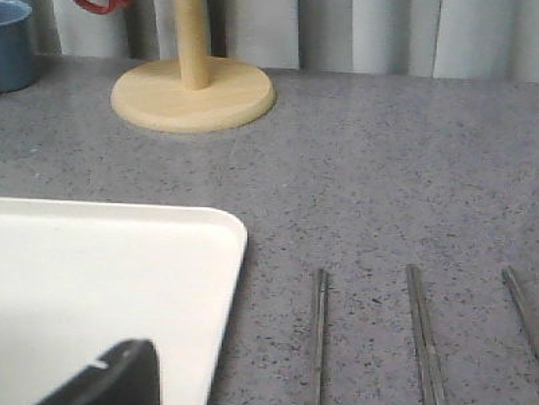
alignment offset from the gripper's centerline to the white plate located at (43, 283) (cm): left by 19.8, then down by 11.9
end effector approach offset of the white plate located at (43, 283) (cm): 26.5
